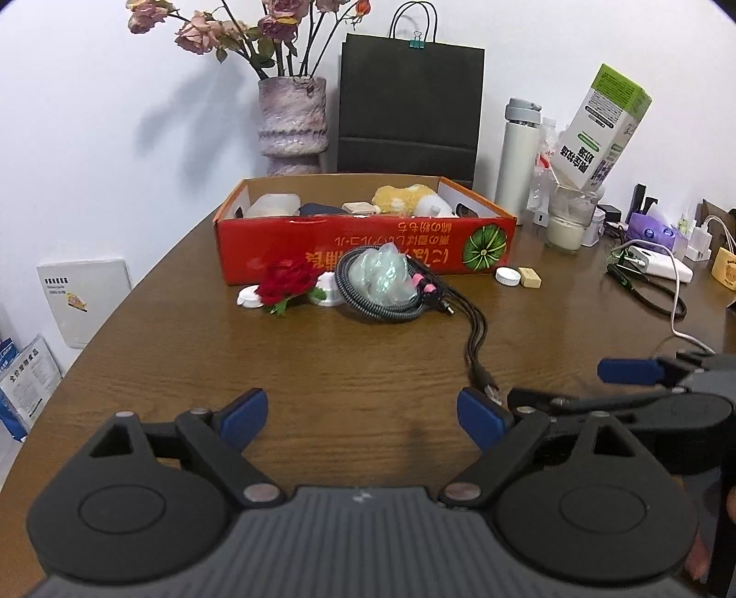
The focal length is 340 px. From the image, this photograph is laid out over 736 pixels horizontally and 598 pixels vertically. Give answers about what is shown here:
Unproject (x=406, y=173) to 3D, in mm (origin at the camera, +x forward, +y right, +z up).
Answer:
(583, 76, 241)

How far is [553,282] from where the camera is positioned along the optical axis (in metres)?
0.386

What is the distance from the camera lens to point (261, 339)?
0.267 meters

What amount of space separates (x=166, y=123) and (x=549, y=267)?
795 millimetres

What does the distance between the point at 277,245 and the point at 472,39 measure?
62.0cm

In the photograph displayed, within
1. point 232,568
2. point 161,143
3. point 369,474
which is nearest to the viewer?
point 232,568

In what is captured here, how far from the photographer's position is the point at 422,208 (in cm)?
46.6

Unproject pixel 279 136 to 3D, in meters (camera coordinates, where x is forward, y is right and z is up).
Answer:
(0.524, -0.143, 0.292)

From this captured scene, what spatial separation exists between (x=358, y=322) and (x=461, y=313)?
0.320 ft

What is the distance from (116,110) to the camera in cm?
54.8

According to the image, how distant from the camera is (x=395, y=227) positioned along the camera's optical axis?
332 millimetres

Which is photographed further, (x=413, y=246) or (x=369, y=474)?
(x=413, y=246)

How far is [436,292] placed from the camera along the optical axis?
1.023ft

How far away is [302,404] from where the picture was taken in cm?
21.3

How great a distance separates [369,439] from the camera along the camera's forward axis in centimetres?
19.1

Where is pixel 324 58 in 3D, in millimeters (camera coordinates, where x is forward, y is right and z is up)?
(546, -79, 493)

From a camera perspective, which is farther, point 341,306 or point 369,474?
point 341,306

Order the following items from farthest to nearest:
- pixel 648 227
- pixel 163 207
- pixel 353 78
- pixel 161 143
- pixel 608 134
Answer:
pixel 163 207, pixel 161 143, pixel 648 227, pixel 353 78, pixel 608 134

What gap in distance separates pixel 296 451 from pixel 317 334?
0.370ft

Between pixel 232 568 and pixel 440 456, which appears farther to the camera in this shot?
pixel 440 456

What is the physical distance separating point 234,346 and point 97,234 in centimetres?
79.1

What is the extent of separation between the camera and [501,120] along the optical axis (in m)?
0.626

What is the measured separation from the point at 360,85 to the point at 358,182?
0.601ft
